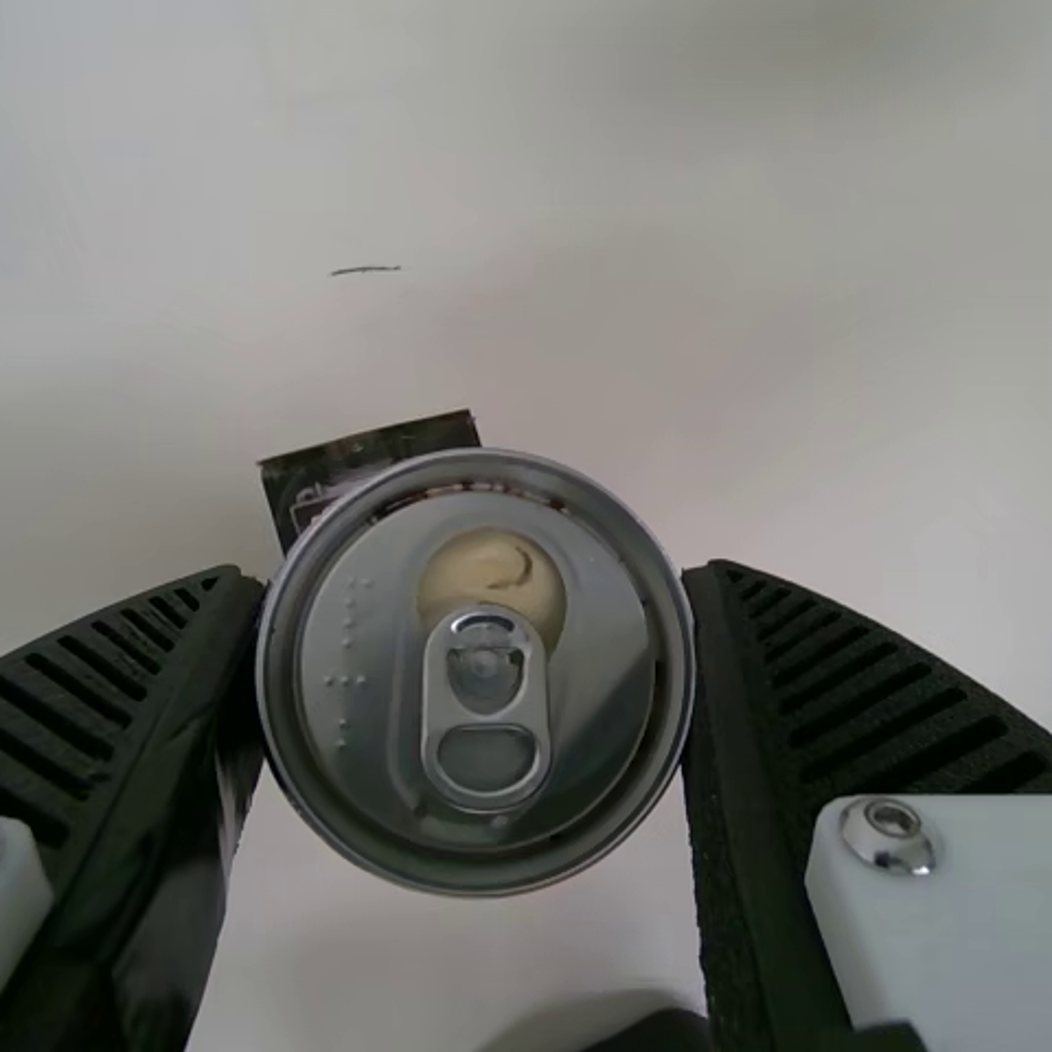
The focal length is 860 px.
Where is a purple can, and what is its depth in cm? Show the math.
Location: (358, 724)
Opposite edges: (476, 450), (476, 895)
Apparent span = 895 - 450 = 445 px
Physical span ≈ 5.6 cm
Distance = focal length * physical span / apparent span = 860 * 5.6 / 445 = 10.8 cm
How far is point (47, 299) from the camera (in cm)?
26.9
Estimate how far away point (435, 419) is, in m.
0.286
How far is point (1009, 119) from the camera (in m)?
0.361
